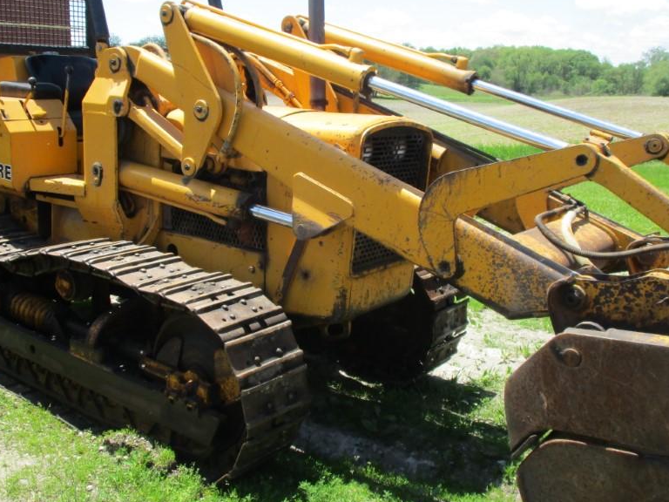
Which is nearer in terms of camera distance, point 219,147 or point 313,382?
point 219,147

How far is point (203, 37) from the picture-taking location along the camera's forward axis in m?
4.32

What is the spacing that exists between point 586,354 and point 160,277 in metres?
2.23

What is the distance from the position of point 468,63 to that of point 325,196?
5.99ft

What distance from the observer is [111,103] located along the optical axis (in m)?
4.71

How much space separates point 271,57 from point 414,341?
7.62 feet

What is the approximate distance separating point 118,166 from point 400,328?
7.16 ft

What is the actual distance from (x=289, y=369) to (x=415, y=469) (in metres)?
1.10

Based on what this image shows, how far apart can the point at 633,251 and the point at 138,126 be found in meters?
2.98

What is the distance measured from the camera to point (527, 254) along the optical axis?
3.49m

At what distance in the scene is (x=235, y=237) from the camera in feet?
15.2

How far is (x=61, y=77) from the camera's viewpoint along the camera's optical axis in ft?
18.5

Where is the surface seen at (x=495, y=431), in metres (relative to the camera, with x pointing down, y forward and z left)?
(1.10, 4.98, -0.98)

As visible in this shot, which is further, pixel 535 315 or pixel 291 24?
pixel 291 24

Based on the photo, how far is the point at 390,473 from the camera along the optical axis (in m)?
4.42

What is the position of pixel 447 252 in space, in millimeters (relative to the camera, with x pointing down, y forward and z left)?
(5, 3573, -499)

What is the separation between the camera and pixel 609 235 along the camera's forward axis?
177 inches

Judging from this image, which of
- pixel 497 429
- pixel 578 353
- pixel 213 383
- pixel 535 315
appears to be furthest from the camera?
pixel 497 429

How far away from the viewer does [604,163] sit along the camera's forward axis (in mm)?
3125

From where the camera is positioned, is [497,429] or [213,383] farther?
[497,429]

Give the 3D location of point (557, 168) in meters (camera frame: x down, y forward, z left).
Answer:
(-0.33, 3.20, -0.89)

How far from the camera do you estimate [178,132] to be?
458cm

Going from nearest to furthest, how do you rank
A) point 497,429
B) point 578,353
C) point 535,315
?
point 578,353 < point 535,315 < point 497,429
